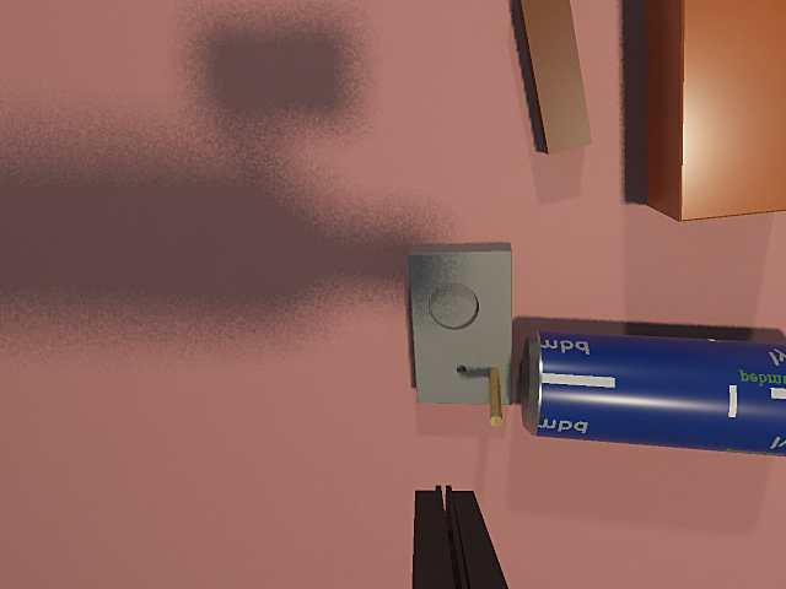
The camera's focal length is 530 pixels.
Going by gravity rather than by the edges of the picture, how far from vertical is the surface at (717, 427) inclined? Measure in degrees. about 84°
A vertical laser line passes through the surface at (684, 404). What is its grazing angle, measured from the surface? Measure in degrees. about 75°
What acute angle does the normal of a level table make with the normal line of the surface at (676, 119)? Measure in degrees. about 88°
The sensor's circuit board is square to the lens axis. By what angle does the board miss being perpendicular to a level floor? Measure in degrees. about 70°
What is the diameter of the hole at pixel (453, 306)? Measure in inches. about 1.0 inches
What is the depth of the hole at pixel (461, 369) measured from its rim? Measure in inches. about 0.2 inches
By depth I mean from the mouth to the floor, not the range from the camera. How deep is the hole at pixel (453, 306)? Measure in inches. about 0.2 inches
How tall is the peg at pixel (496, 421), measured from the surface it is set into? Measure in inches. about 2.0 inches
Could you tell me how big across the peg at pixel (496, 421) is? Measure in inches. about 0.2 inches
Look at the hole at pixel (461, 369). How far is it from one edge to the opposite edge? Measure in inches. about 0.2 inches
